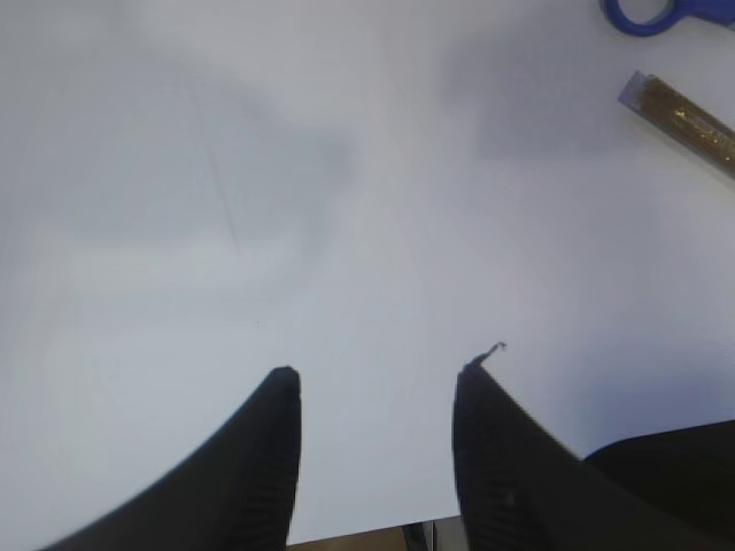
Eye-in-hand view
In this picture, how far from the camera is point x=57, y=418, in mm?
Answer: 261 millimetres
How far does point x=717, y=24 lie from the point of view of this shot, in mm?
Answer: 236 millimetres
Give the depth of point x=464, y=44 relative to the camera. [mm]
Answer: 235 millimetres
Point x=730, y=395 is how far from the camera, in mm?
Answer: 269 millimetres
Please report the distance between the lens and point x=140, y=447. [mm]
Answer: 265 millimetres
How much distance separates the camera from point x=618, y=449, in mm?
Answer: 271 millimetres
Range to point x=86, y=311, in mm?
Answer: 251 millimetres
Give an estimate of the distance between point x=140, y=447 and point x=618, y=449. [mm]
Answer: 225 millimetres
